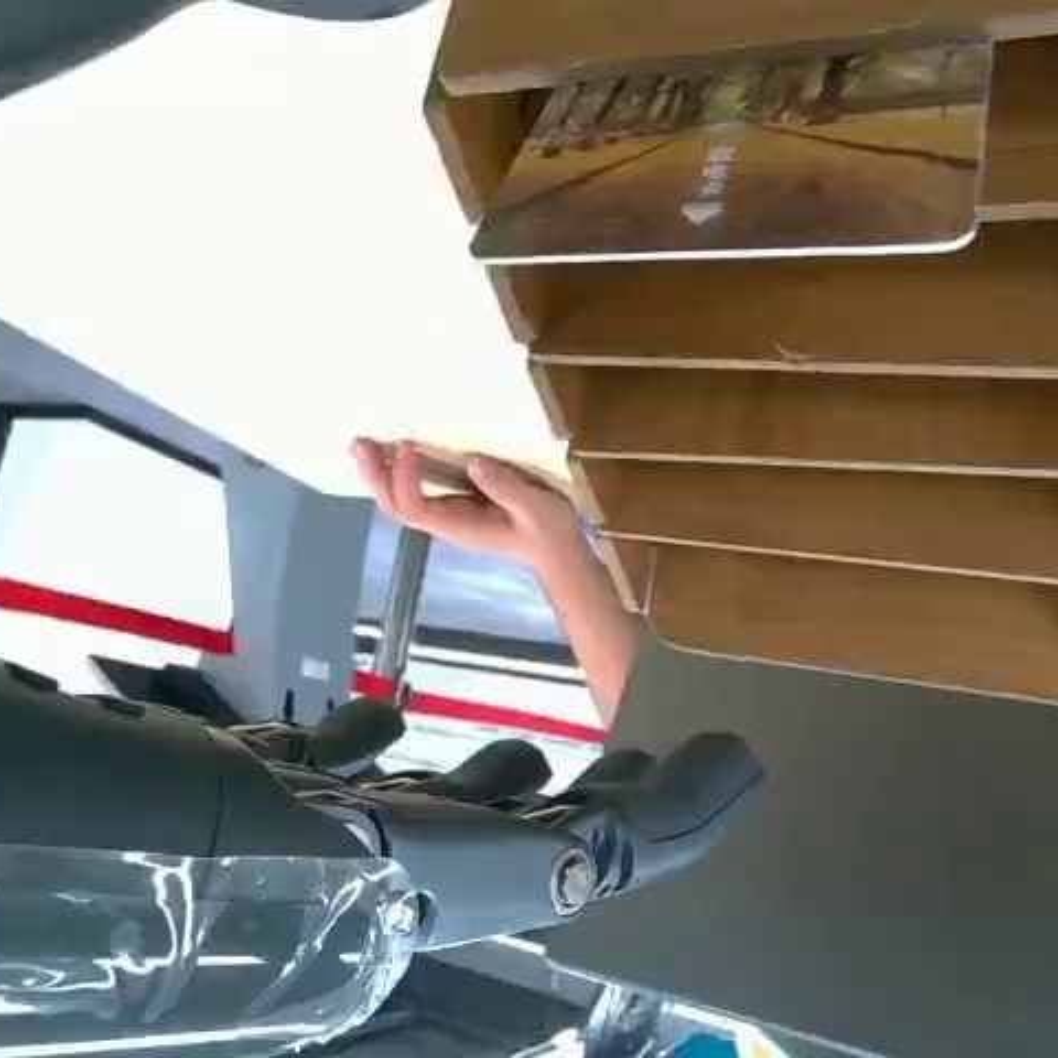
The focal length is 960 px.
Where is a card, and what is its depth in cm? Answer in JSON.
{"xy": [750, 150], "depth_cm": 10.8}
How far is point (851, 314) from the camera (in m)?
0.153
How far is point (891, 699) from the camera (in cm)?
29.7
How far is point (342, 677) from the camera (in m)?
1.542
